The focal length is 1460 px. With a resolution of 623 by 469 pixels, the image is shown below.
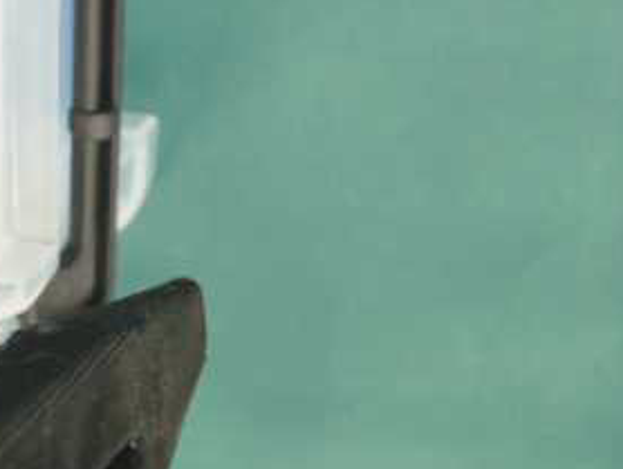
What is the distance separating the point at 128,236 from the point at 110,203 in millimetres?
106

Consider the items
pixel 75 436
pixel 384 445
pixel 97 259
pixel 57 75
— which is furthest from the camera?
pixel 384 445

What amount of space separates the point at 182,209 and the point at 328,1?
7.1cm

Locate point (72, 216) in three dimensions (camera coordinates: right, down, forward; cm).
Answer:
(-4.8, -0.4, 29.9)

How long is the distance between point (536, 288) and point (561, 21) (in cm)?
7.5

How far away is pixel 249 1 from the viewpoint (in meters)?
0.379

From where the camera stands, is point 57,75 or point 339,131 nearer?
point 57,75

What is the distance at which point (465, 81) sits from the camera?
1.248ft

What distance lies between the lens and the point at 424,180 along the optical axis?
392mm

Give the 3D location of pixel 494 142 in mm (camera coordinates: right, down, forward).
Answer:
(48, -24, 385)

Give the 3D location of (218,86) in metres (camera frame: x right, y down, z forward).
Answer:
(-0.024, -0.039, 0.389)

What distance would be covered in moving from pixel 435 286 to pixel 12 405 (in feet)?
0.960

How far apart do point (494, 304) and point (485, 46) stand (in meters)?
0.074

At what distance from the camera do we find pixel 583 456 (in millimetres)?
418

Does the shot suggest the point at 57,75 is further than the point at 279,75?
No

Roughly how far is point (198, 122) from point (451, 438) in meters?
0.117

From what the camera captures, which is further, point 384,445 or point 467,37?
point 384,445

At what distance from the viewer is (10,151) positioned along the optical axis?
23.3 centimetres

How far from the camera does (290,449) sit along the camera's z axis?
0.429m

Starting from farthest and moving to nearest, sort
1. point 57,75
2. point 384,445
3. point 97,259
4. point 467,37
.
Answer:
point 384,445
point 467,37
point 97,259
point 57,75

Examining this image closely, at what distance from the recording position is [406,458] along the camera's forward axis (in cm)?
42.5

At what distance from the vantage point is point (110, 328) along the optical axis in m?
0.138

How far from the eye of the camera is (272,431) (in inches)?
16.81
